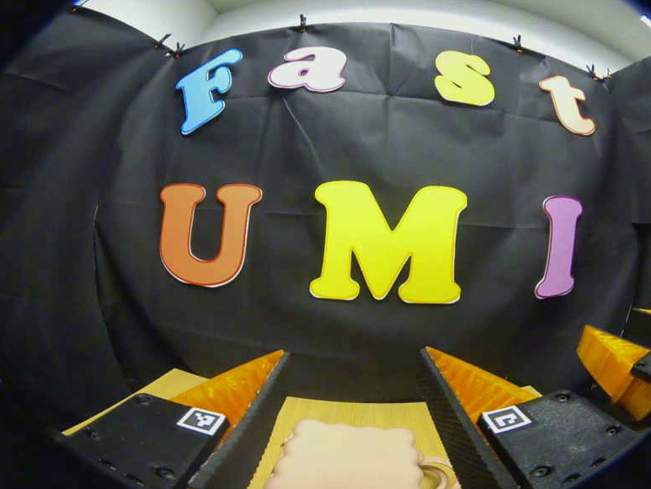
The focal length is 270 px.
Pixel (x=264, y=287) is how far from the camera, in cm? The depth is 56.3 cm.
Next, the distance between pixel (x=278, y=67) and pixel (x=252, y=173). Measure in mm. The distance is about 376 mm.
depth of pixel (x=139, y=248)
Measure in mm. Roughly 594 mm from the viewpoint.
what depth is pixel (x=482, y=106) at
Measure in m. Estimated at 0.519 m.
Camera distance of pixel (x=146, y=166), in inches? Pixel (x=146, y=166) sits about 23.8 in away.
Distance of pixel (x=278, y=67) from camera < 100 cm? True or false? true
